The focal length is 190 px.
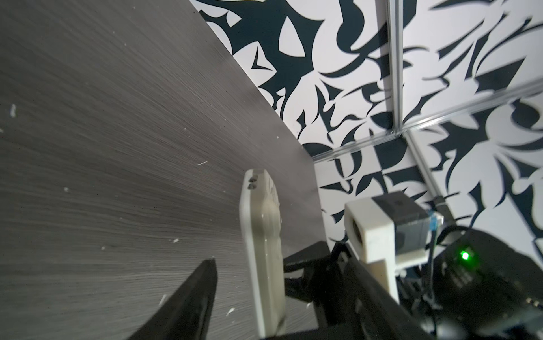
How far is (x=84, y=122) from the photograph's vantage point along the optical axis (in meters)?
0.19

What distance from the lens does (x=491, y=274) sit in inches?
5.19

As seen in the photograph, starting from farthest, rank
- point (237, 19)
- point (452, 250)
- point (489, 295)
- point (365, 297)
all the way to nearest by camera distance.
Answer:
1. point (237, 19)
2. point (452, 250)
3. point (489, 295)
4. point (365, 297)

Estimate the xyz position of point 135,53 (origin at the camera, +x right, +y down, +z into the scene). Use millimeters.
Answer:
(-197, -140, 260)

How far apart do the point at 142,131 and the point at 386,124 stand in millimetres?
924

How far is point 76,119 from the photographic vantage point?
0.18 meters

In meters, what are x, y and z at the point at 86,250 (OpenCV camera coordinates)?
(-0.169, 0.072, 0.167)

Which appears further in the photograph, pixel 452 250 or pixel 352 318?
pixel 452 250

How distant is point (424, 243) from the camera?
0.12m

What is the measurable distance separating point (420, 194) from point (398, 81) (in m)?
0.43

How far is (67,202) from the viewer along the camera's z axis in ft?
0.54

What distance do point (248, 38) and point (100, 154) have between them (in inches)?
17.92

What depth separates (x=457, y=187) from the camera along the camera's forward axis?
71.8cm

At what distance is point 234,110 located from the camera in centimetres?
44.7

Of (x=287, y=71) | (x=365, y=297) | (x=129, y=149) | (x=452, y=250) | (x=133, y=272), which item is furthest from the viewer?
(x=287, y=71)

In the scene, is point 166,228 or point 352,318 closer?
point 352,318

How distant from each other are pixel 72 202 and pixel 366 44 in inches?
27.29

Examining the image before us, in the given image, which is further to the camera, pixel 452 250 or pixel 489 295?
pixel 452 250

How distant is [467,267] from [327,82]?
2.023 ft

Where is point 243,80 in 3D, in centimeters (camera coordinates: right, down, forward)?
(-9.8, -21.4, 53.1)

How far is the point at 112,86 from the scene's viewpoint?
8.75 inches

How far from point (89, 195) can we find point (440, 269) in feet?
1.07

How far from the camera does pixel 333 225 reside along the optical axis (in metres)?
0.88
